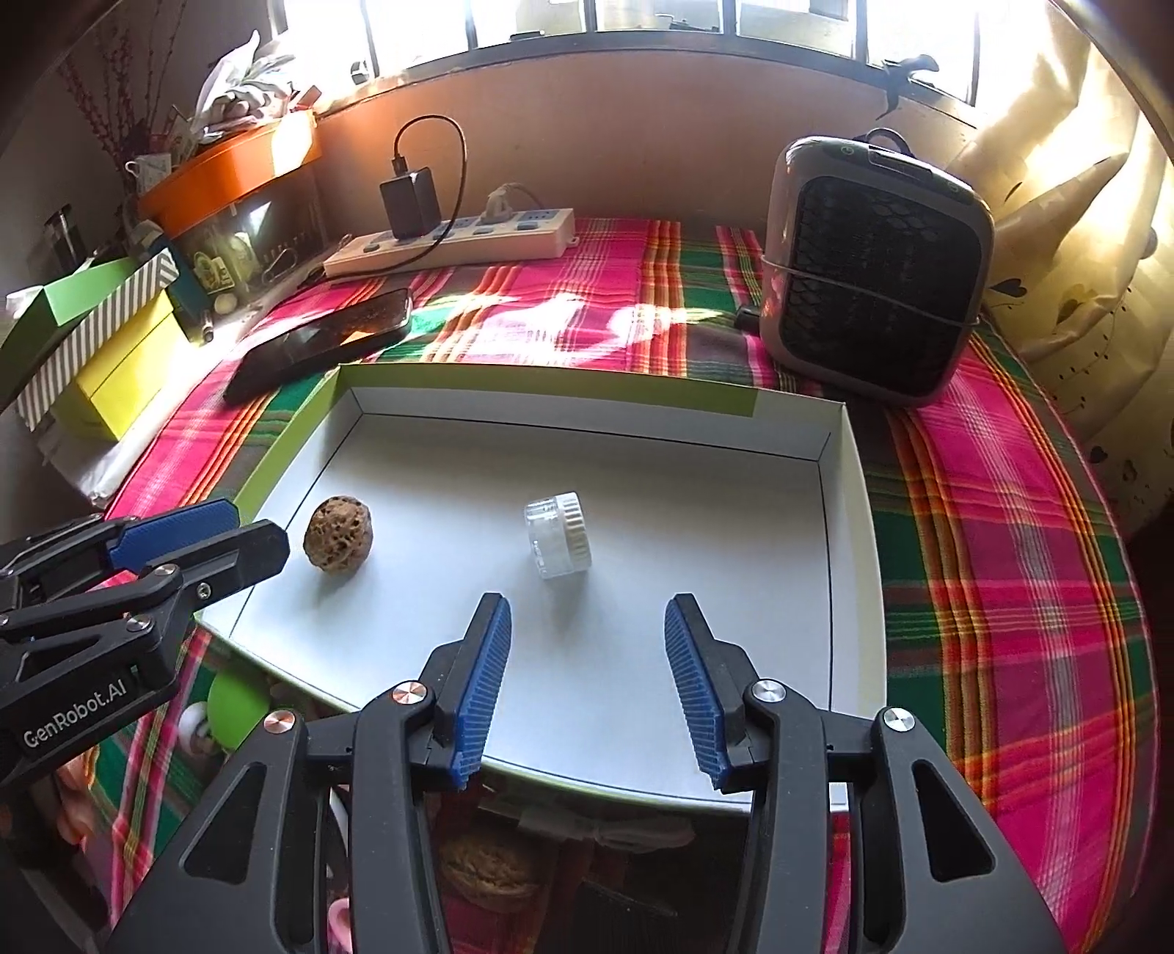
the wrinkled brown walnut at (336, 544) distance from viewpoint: 0.153 metres
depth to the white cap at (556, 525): 0.144 metres
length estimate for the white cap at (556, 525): 0.026 metres
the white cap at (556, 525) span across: 0.018 metres
